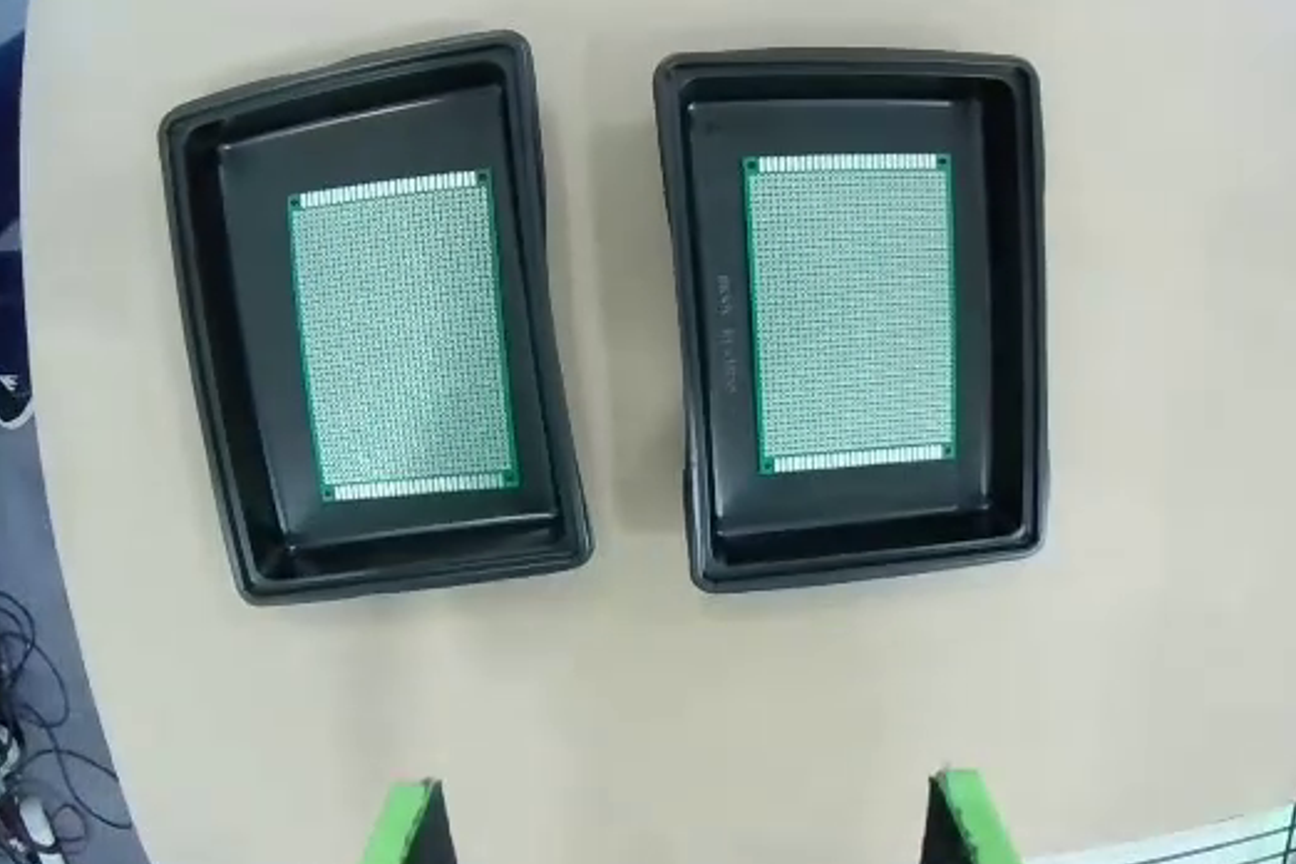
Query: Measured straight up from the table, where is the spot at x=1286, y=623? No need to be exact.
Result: Around 0 millimeters
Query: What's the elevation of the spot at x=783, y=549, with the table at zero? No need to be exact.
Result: Around 16 millimeters
